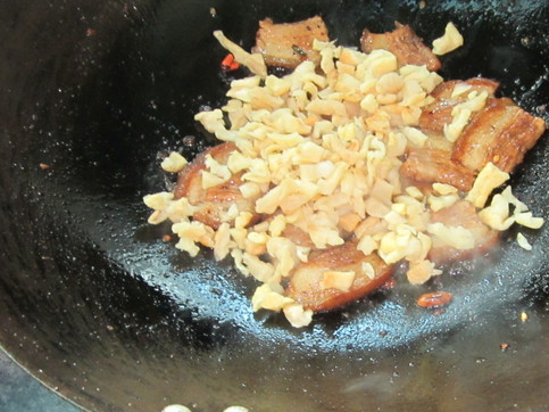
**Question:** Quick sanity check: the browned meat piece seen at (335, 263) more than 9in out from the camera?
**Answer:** yes

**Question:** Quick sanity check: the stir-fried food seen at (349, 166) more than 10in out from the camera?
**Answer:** yes

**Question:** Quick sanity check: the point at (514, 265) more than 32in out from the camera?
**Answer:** no

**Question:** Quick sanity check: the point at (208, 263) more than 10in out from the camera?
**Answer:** yes

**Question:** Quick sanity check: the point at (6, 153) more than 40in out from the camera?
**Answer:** no

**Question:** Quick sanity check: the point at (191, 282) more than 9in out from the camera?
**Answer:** yes

